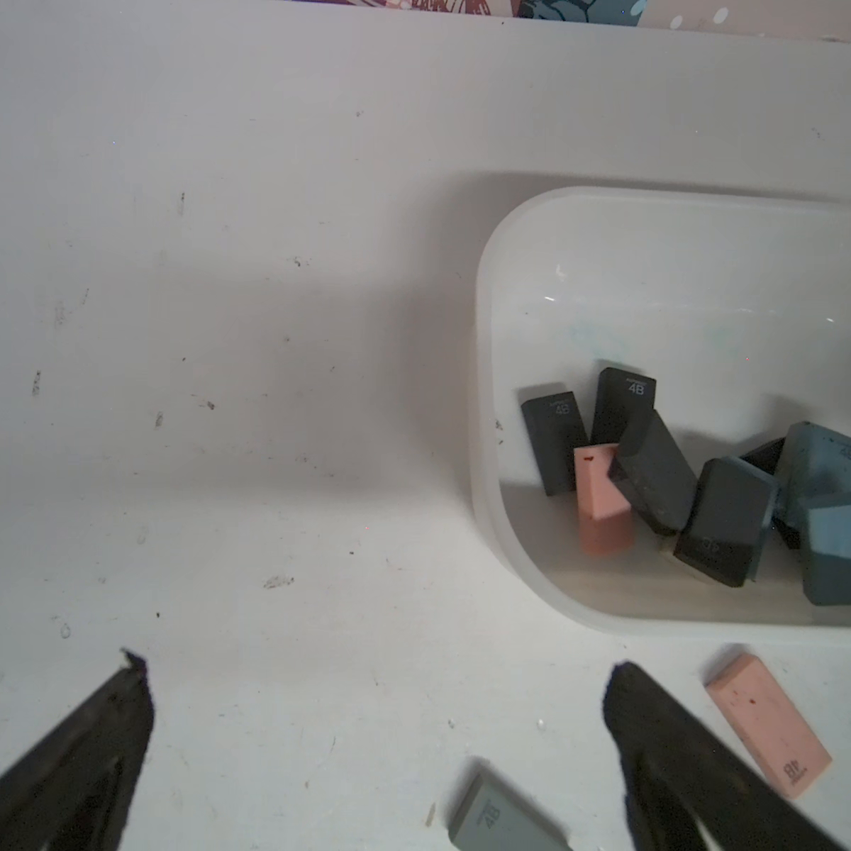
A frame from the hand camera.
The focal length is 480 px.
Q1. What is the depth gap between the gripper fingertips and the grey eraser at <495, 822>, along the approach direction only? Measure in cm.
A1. 3.7 centimeters

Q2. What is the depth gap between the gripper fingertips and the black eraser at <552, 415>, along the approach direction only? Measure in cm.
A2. 14.2 centimeters

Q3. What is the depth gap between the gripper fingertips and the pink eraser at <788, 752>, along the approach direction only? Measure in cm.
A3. 5.5 centimeters

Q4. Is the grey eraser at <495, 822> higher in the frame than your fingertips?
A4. nope

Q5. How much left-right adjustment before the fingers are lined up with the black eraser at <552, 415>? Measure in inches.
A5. 3.4 inches right

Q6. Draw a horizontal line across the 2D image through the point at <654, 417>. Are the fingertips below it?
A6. yep

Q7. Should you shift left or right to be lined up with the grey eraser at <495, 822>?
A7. right

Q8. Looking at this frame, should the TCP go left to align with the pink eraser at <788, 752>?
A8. nope

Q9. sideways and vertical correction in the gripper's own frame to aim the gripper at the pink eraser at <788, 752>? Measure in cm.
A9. 17.3 centimeters right / 11.8 centimeters down

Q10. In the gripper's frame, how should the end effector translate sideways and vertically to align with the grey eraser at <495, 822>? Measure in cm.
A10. 4.8 centimeters right / 12.9 centimeters down

